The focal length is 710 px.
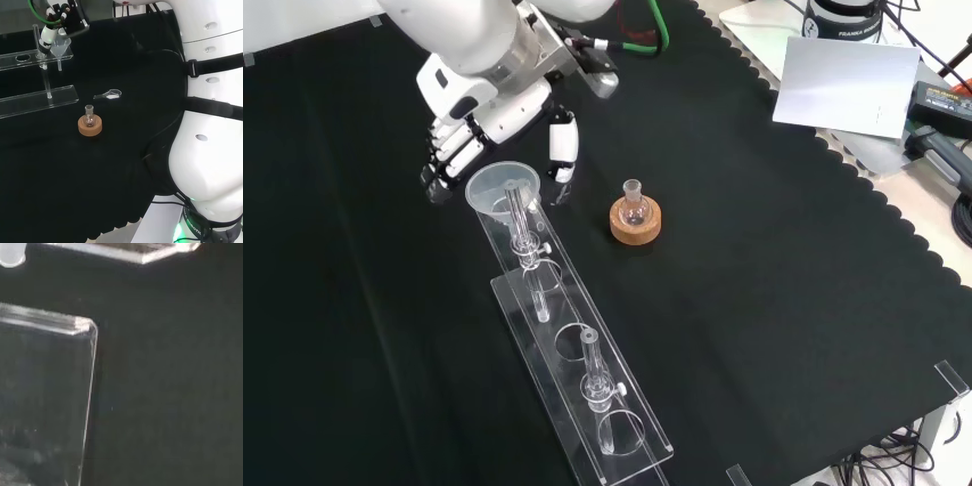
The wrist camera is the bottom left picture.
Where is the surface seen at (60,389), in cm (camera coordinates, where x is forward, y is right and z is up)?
(35.0, -3.0, -1.2)

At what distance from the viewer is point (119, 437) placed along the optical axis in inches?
13.65

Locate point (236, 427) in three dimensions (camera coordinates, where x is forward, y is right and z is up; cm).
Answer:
(36.3, 5.8, -3.2)

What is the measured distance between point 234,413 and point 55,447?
95 millimetres

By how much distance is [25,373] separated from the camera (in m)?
0.349

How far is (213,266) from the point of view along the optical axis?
406 millimetres

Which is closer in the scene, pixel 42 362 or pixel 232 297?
pixel 42 362

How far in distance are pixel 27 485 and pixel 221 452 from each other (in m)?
0.098

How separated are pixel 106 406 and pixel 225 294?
0.099m

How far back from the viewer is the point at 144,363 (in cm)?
36.9

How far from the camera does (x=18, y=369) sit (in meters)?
0.350

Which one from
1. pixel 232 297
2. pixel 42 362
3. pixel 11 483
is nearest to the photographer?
pixel 11 483

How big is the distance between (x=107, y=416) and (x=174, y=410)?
0.035 m

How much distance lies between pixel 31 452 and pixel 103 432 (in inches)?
1.48

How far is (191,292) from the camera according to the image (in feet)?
1.296

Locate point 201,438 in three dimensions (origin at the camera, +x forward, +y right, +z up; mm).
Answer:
(356, 40, -37)

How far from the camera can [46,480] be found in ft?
1.073

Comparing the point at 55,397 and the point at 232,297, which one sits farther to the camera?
the point at 232,297

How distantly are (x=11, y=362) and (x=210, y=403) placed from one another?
103mm

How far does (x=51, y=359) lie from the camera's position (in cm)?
35.6

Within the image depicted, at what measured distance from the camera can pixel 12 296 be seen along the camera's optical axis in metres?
0.370

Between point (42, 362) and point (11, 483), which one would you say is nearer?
point (11, 483)

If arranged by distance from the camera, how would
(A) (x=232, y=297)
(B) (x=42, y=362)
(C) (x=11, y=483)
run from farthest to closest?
(A) (x=232, y=297), (B) (x=42, y=362), (C) (x=11, y=483)
